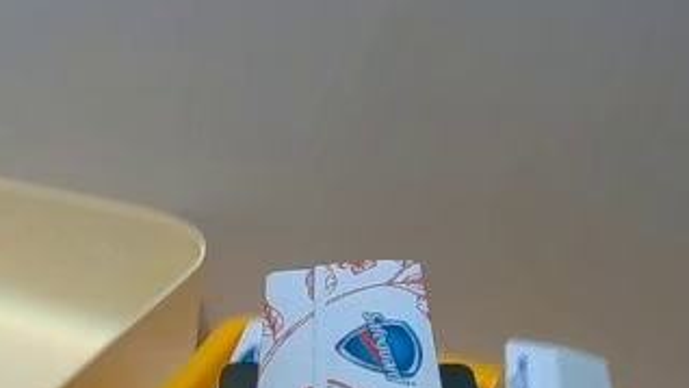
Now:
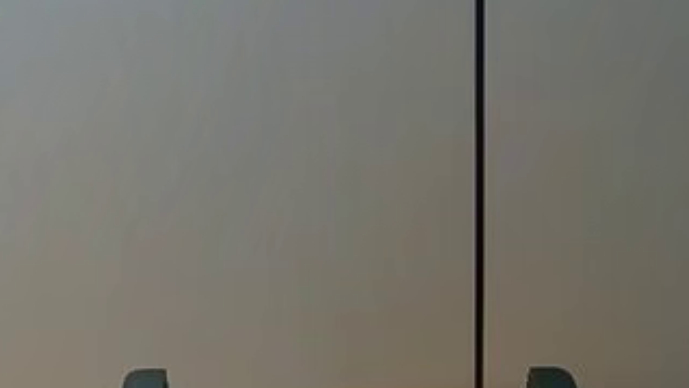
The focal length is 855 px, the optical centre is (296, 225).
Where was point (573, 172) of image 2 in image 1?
out of view
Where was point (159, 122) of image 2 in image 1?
out of view
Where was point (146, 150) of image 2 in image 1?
out of view
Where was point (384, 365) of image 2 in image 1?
out of view
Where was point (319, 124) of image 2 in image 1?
out of view
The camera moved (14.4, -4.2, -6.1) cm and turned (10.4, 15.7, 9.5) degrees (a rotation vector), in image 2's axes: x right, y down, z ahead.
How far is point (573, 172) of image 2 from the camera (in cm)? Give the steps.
Same point in image 1: out of view, so can't triangulate
Depth by eye ≈ 40.5 cm
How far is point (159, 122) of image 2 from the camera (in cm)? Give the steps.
Same point in image 1: out of view, so can't triangulate
Depth by eye ≈ 41.4 cm
